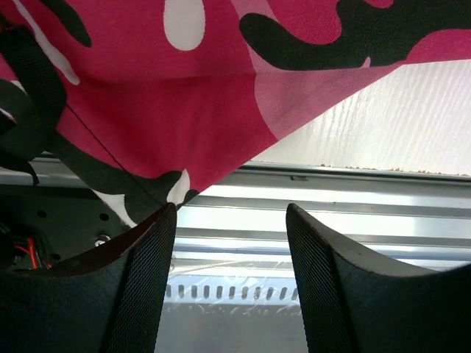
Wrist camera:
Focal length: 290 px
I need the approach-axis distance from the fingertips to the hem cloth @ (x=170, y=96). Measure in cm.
Estimated 4.9 centimetres.
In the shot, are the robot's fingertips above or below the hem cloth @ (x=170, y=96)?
In the shot, the robot's fingertips are below the hem cloth @ (x=170, y=96).
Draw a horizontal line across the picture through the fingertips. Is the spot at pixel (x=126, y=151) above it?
Yes.
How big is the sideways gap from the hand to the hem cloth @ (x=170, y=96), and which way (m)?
0.031 metres left.
